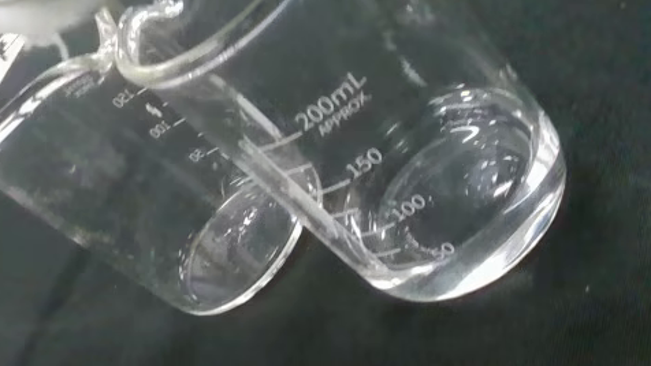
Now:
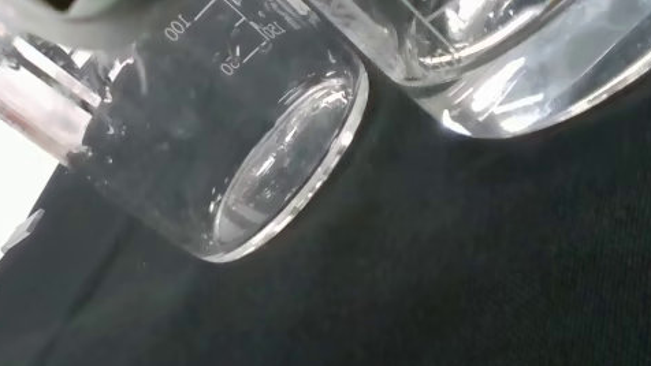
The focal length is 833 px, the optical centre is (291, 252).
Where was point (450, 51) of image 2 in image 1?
[385, 263]
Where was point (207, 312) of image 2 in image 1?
[194, 356]
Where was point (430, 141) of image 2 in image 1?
[359, 275]
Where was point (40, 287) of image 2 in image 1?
out of view
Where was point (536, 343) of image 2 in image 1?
out of view
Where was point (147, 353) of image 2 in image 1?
out of view
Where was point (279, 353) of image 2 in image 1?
out of view
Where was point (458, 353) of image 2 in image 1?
out of view
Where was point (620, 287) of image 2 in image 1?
out of view
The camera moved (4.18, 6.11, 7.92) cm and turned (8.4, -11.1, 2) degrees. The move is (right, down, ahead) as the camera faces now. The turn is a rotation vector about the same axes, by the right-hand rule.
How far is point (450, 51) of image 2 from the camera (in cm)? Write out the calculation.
Match in image 1: (385, 263)
Lens distortion: small
With the camera's turn undone = (385, 263) rotated by (-8.4, 11.1, -2) degrees = (559, 383)
Disparity in y = 383 - 51 = 332 px
Pixels from centre = 383 - 252 = 131 px
Depth = (focal length * move down - pixels from centre * move ahead) / disparity = (833 * 6.11 - 131 * 7.92) / 332 = (5089.63 - 1037.52) / 332 = 4052.11 / 332 = 12.2 cm
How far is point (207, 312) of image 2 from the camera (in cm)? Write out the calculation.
Match in image 1: (194, 356)
Lens distortion: small
With the camera's turn undone = (194, 356) rotated by (-8.4, 11.1, -2) degrees = (362, 484)
Disparity in y = 484 - 312 = 172 px
Pixels from centre = 484 - 252 = 232 px
Depth = (focal length * move down - pixels from centre * move ahead) / disparity = (833 * 6.11 - 232 * 7.92) / 172 = (5089.63 - 1837.44) / 172 = 3252.19 / 172 = 18.9 cm
